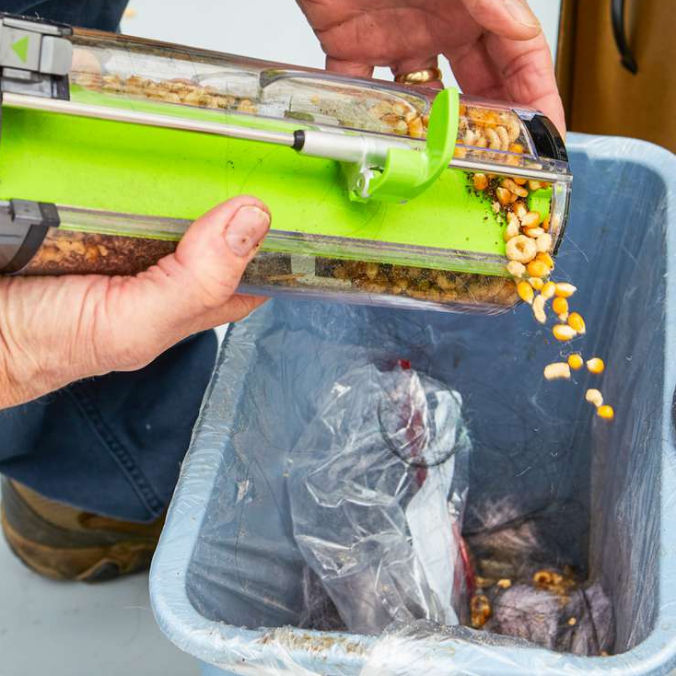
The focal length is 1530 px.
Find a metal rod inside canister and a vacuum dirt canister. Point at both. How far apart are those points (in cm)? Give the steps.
Metal rod inside canister: at (147, 119), depth ~ 65.5 cm
Vacuum dirt canister: at (212, 141), depth ~ 68.8 cm
Difference in the image plane ~ 2.5 cm
Depth difference = 68.8 - 65.5 = 3.3 cm
Straight-line distance = sqrt(difference in the image plane**2 + depth difference**2) = sqrt(2.5**2 + 3.3**2) = 4.1 cm
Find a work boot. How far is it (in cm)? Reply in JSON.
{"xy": [73, 538], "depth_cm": 116.1}
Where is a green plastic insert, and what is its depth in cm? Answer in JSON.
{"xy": [222, 175], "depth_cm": 69.3}
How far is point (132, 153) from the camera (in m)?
0.672
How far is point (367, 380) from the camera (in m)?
0.953
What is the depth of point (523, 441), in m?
1.030
